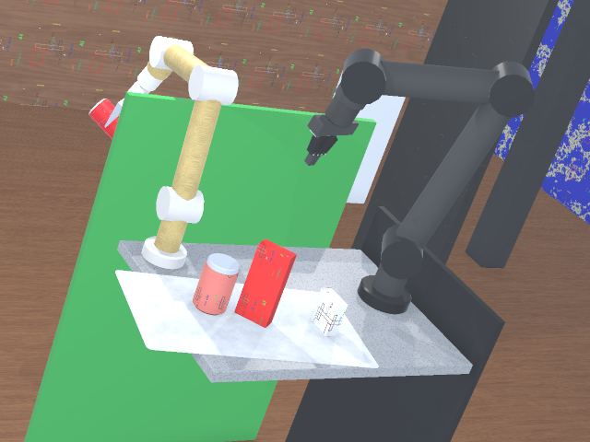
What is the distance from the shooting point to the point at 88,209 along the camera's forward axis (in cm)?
490.8

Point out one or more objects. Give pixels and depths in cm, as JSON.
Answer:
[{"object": "jar", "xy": [216, 284], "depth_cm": 284.1}]

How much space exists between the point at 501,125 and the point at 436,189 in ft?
0.723

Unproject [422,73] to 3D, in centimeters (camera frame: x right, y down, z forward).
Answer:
(29.6, -34.3, 294.2)

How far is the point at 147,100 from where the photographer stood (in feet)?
10.063

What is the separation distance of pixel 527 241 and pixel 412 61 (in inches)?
48.42

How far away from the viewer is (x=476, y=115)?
301.0 centimetres

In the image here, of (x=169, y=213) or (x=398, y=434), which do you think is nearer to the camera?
(x=169, y=213)

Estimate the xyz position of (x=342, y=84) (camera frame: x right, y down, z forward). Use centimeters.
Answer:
(10.9, -31.6, 292.5)

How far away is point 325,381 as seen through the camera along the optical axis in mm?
3602

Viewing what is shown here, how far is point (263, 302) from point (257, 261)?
9.9 cm

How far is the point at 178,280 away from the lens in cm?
297.7

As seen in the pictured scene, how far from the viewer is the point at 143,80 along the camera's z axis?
3.279m

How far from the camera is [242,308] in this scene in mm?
2916

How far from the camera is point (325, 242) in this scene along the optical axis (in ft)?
11.814

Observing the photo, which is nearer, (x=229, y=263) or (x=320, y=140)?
(x=229, y=263)

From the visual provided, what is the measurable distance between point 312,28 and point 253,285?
3.542 meters
